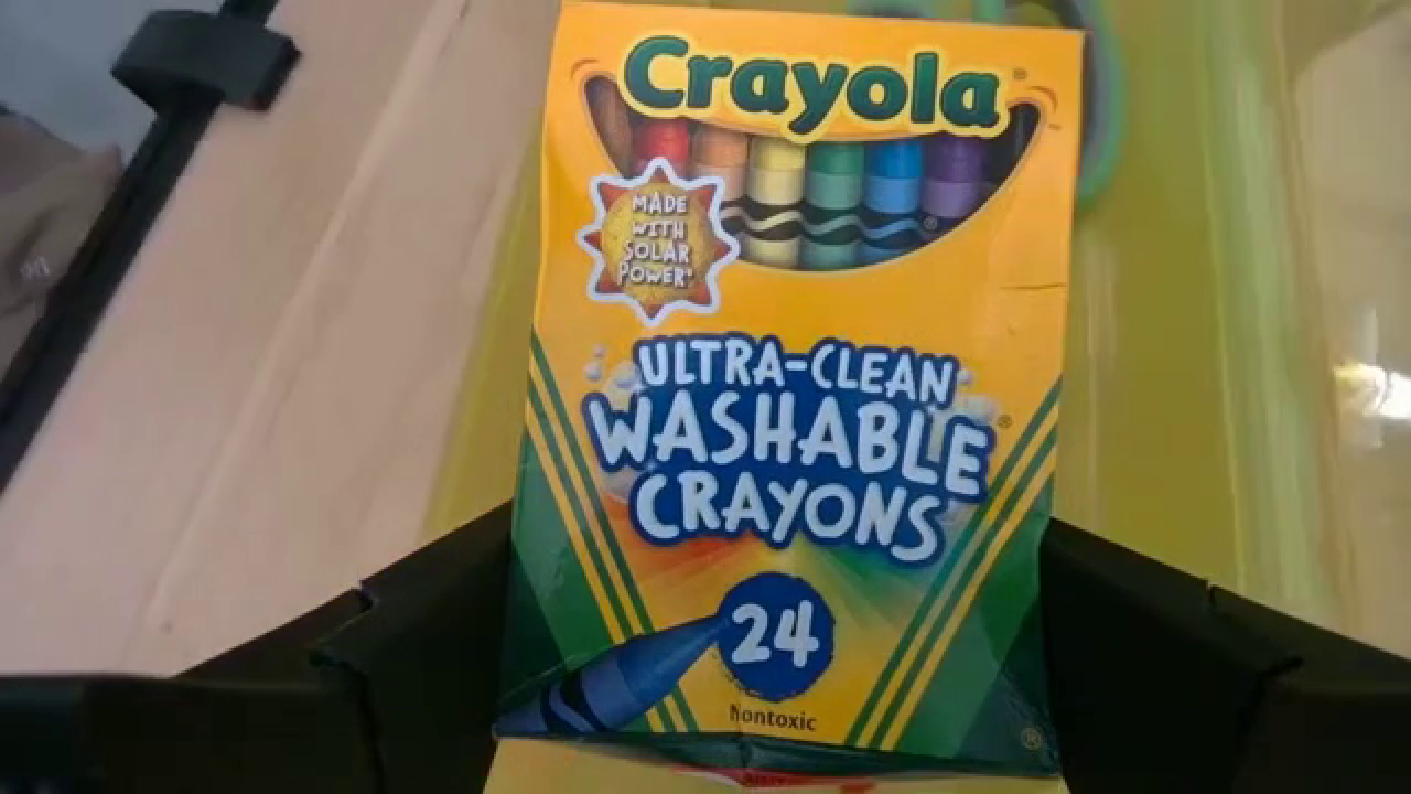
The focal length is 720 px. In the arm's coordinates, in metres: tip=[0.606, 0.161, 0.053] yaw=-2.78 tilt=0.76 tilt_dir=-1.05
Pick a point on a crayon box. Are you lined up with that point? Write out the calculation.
Crayon box: pixel (796, 378)
Where the gripper would land if lowered vertically: (770, 521)
Error right in the image ≈ 0.005 m
Error up in the image ≈ 0.013 m
Image right, in the arm's axes = (cos(yaw), sin(yaw)) = (cos(-2.78), sin(-2.78)) = (-0.935, -0.354)
Image up, in the arm's axes = (-sin(yaw), cos(yaw)) = (0.354, -0.935)
Move = error right · image right + error up · image up = 0.005 · (-0.935, -0.354) + 0.013 · (0.354, -0.935) = (0.000, -0.014) m
Goal = tip + move = (0.606, 0.161) + (0.000, -0.014) = (0.606, 0.147) m
Length of the move = √(0.000² + (-0.014)²) = 0.014 m
Lined up (within 0.02 m)? 0.014 < 0.02, so yes
